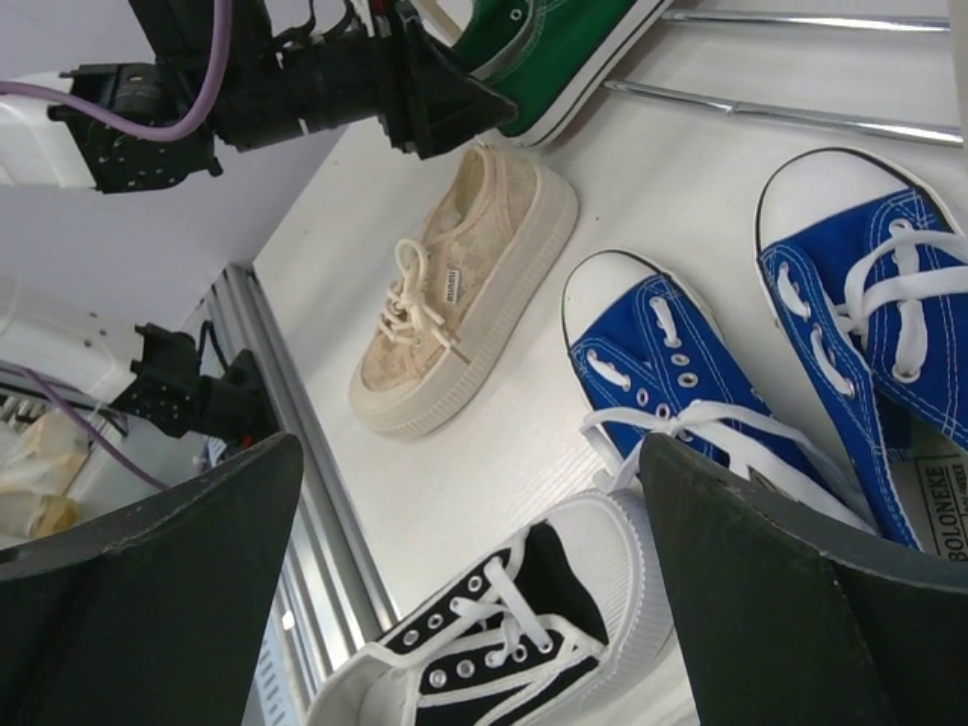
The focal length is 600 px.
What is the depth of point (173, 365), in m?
0.57
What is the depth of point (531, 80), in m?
0.44
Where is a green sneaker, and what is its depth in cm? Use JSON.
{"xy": [542, 53], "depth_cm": 43.5}
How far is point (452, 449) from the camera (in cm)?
46.1
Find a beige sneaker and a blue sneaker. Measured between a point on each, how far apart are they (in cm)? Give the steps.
Beige sneaker: pixel (495, 235), depth ≈ 42.4 cm
Blue sneaker: pixel (862, 245), depth ≈ 27.7 cm
Gap in the image plane ≈ 17.5 cm
Depth gap = 42.4 − 27.7 = 14.7 cm
Total distance = √(gap in the image plane² + depth gap²) = √(17.5² + 14.7²) = 22.9 cm
